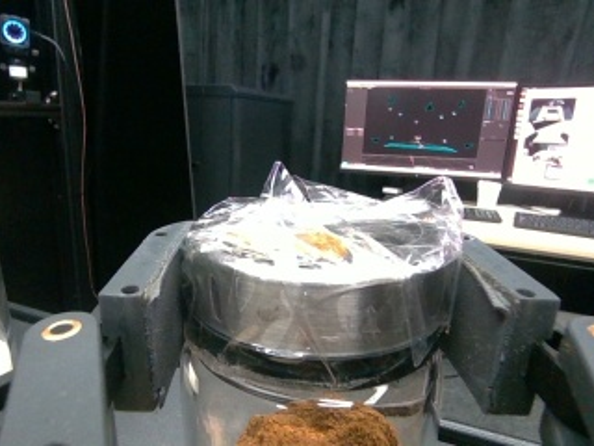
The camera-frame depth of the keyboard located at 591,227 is 1.4 m.
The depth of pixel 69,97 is 1.2 m.
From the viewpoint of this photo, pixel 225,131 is 1.5 m away.
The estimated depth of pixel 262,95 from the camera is 1.7 m.
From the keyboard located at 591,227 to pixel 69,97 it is 1.7 m.
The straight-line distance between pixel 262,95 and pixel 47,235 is 1.0 m.
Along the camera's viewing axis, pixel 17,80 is 1.1 m out.
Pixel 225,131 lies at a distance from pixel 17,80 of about 0.7 m.
